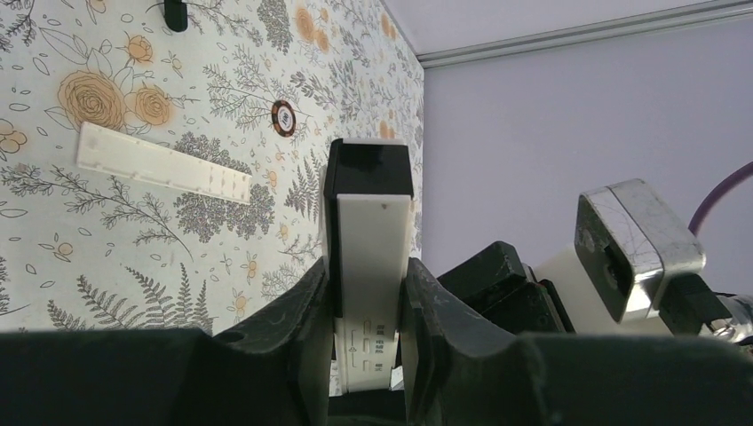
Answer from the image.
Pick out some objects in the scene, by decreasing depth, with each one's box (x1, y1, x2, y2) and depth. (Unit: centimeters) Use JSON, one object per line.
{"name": "round poker chip", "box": [271, 100, 297, 138], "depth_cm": 41.6}
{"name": "white plastic strip", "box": [76, 122, 251, 204], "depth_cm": 24.0}
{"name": "white plastic strip", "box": [336, 194, 411, 393], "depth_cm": 10.3}

